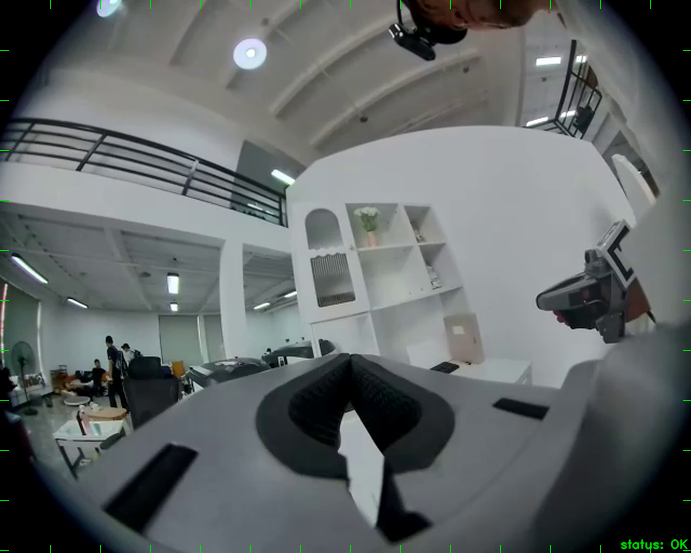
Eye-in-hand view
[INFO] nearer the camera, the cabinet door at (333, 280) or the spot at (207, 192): The cabinet door at (333, 280)
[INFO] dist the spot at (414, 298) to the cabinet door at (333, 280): 0.5 m
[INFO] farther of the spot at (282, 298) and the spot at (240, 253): The spot at (282, 298)
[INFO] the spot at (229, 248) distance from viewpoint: 1.7 m
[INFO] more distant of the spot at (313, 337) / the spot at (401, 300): The spot at (401, 300)
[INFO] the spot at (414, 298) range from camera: 0.8 m
